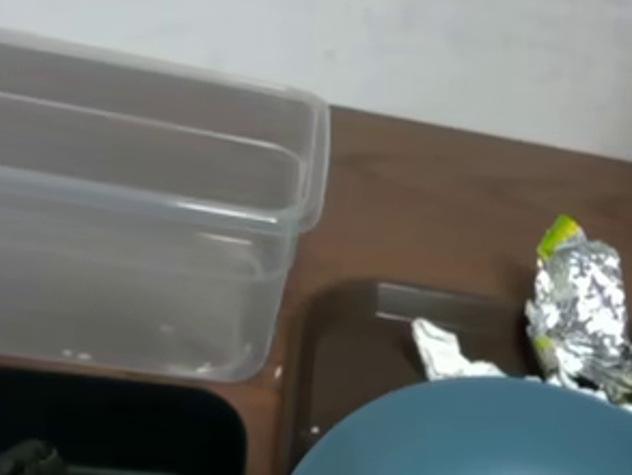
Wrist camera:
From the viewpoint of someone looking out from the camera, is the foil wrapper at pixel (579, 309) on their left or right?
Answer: right
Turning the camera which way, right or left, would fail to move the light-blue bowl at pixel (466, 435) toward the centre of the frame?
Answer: left
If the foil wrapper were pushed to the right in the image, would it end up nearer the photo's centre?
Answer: no
